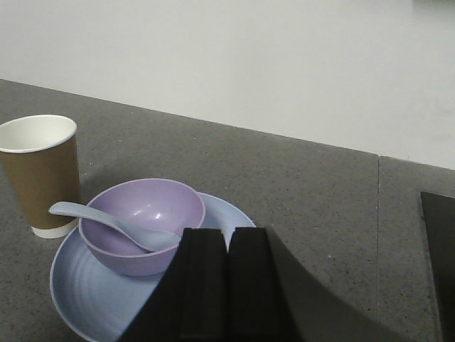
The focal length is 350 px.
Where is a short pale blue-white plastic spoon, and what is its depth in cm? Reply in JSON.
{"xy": [152, 240], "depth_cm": 41.2}
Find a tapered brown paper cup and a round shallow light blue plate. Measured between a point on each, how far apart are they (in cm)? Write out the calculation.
Tapered brown paper cup: pixel (38, 153), depth ≈ 36.6 cm
Round shallow light blue plate: pixel (97, 301), depth ≈ 34.4 cm
Gap across the image ≈ 15.8 cm
Depth gap = 36.6 − 34.4 = 2.2 cm
Distance = √(gap across the image² + depth gap²) = √(15.8² + 2.2²) = 16.0 cm
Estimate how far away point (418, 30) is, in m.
0.55
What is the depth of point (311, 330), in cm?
6.6
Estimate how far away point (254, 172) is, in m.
0.58
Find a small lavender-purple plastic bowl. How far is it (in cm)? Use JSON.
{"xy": [157, 203], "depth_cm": 44.5}
